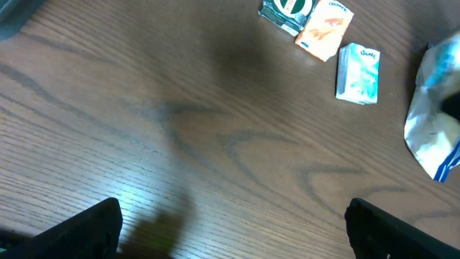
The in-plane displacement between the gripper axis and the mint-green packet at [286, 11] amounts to 6.9 centimeters to the right and 7.7 centimeters up.
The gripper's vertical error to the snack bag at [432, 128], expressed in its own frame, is 7.5 centimeters down.
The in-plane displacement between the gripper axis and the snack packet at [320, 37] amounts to 11.5 centimeters to the right and 4.8 centimeters up.
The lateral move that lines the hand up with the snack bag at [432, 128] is 29.7 centimeters to the right.
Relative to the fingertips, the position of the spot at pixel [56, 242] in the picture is lower.
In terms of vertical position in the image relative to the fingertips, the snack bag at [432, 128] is further up.
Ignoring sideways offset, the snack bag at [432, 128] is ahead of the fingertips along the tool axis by 23.7 centimeters.
